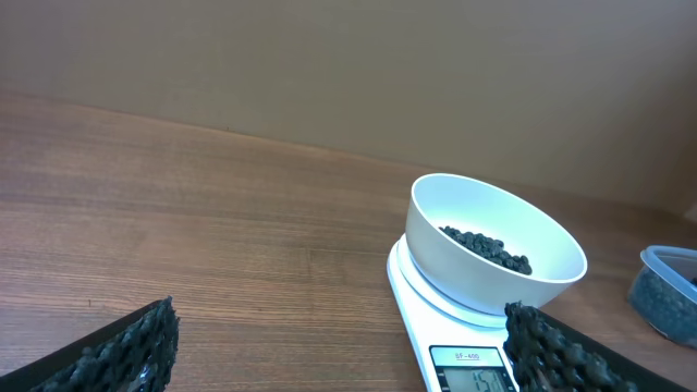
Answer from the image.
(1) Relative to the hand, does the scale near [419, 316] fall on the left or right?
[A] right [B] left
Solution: A
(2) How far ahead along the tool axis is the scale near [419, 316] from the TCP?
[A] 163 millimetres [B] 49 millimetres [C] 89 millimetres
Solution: A
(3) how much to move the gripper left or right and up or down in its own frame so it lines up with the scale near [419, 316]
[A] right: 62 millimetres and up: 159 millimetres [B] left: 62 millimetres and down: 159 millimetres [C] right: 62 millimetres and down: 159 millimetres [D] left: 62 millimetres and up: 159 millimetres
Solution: C
